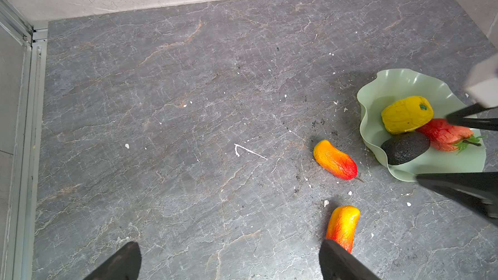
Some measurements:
What is the remaining forward travel for the fingers to reach the black avocado?
=> That'd be 24.5 centimetres.
Current distance from fingertips to the yellow fruit @ (410, 114)?
=> Something like 42.7 centimetres.
In order to align with the black avocado, should the arm translate left or right?
=> Right for the black avocado.
